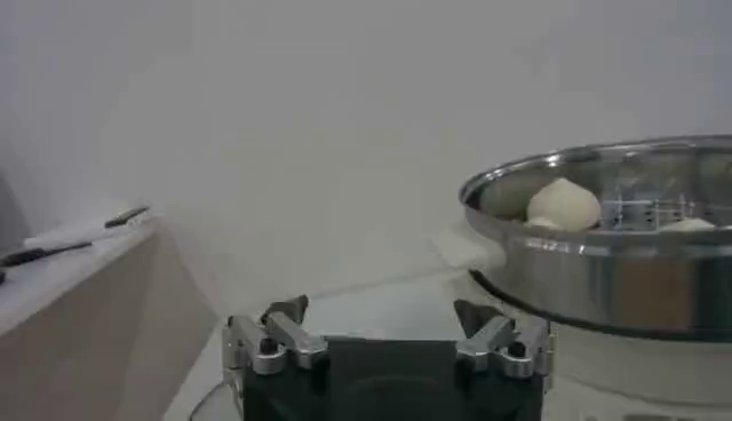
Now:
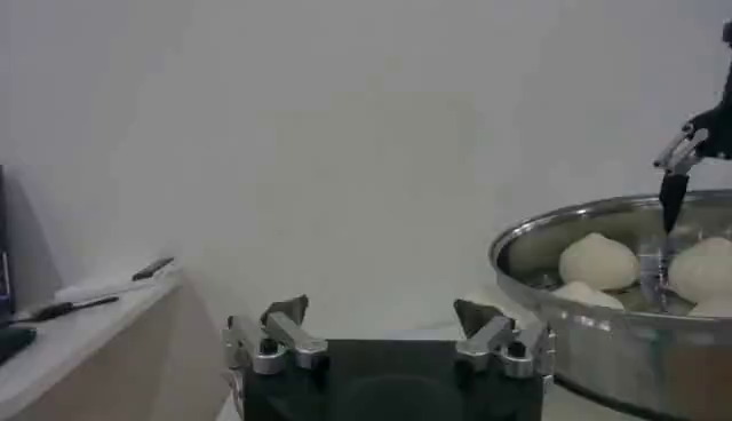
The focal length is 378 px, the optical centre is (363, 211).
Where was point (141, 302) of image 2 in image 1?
[114, 249]
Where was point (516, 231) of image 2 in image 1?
[488, 176]
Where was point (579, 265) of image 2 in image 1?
[546, 208]
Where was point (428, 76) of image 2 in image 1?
[408, 22]
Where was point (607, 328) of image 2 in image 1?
[568, 250]
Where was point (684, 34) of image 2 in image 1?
out of view
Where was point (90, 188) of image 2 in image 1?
[54, 132]
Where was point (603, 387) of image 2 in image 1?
[558, 307]
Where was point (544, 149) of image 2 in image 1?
[521, 102]
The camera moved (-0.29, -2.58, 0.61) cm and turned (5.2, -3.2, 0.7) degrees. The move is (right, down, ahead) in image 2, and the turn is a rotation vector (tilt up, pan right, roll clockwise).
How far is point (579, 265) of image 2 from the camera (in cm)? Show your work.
Match in image 1: (546, 208)
Lens distortion: small
Corrected for the turn = (546, 208) rotated by (-5.2, 3.2, -0.7) degrees = (574, 240)
Shift in y = 240 − 265 = -25 px
Pixels from centre = 240 − 211 = 29 px
Depth = (focal length × move down − pixels from centre × move ahead) ÷ shift = (378 × (-2.58) − 29 × 0.61) ÷ (-25) = (-975.24 − 17.69) ÷ (-25) = -992.93 ÷ (-25) = 39.7 cm
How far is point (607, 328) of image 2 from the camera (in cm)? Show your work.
Match in image 1: (568, 250)
Lens distortion: small
Corrected for the turn = (568, 250) rotated by (-5.2, 3.2, -0.7) degrees = (600, 284)
Shift in y = 284 − 328 = -44 px
Pixels from centre = 284 − 211 = 73 px
Depth = (focal length × move down − pixels from centre × move ahead) ÷ shift = (378 × (-2.58) − 73 × 0.61) ÷ (-44) = (-975.24 − 44.53) ÷ (-44) = -1019.77 ÷ (-44) = 23.2 cm
